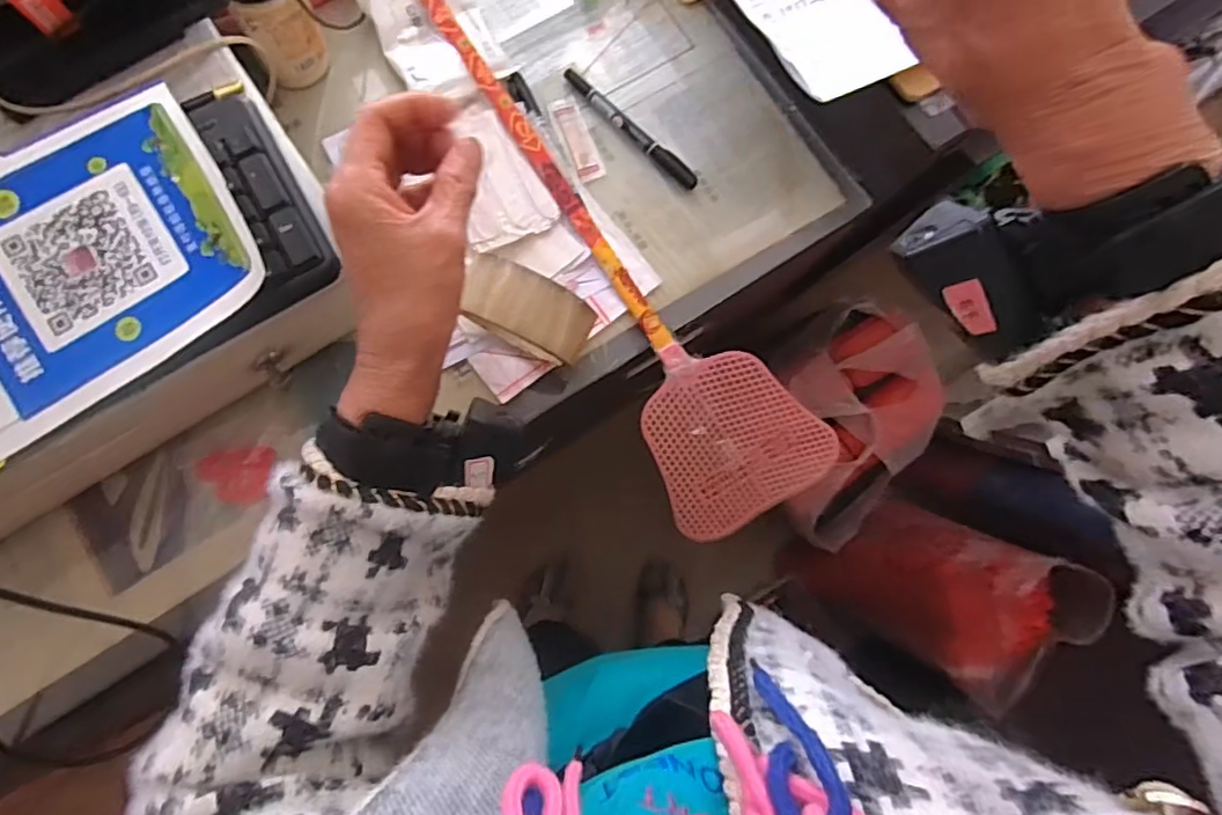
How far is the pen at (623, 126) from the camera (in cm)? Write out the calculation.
Edges: (563, 74), (696, 186)
Physical size parallel to the image plane ≈ 13.8 cm
Apparent size = √((696 − 563)² + (186 − 74)²) = 174 px
Focal length ≈ 670 px
Distance from the camera = focal length × physical size ÷ apparent size = 670 × 13.8 ÷ 174 = 53.1 cm
